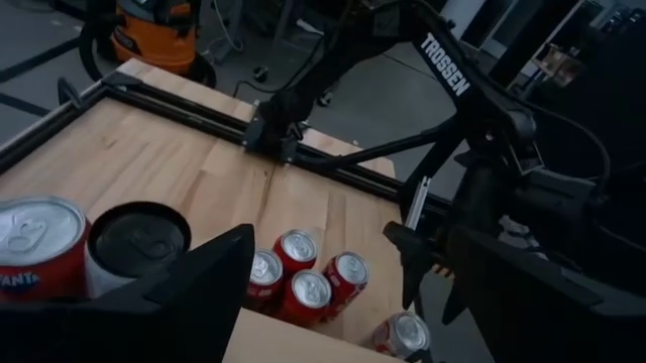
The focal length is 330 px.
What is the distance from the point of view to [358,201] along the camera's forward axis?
788 millimetres

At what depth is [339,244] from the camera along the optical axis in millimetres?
665

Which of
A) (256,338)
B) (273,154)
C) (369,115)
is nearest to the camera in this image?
(256,338)

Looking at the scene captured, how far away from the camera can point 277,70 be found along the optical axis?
3.012m

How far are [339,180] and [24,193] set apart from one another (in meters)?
0.586

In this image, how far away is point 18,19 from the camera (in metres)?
2.069

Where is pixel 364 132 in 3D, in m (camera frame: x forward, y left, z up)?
(2.724, -0.331, 0.431)

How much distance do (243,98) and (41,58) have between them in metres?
1.192

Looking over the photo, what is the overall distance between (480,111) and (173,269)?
0.397 meters

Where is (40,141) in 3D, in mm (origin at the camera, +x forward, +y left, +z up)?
(549, 483, 73)

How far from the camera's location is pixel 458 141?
2.316ft

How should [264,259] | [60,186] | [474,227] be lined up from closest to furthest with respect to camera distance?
[474,227]
[264,259]
[60,186]

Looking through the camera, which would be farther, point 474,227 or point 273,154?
point 273,154

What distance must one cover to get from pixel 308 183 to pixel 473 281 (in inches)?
26.63

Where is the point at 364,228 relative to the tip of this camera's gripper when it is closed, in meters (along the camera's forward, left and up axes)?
(0.620, -0.079, -0.079)

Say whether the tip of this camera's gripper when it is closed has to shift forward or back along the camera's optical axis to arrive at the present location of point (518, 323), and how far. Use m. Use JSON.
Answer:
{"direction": "back", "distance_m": 0.035}

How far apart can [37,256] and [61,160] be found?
45.7cm

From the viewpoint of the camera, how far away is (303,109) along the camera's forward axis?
672 mm

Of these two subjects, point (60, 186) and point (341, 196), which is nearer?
point (60, 186)

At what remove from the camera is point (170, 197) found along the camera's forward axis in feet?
1.914

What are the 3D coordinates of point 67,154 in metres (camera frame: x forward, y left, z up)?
(0.558, 0.445, 0.051)

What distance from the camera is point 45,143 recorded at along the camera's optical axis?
0.558 metres

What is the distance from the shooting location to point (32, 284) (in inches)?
7.48

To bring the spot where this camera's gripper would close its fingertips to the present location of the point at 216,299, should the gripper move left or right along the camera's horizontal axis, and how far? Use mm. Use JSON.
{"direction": "left", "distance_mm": 36}

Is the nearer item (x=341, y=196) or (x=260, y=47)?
(x=341, y=196)

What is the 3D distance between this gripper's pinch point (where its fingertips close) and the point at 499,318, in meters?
0.046
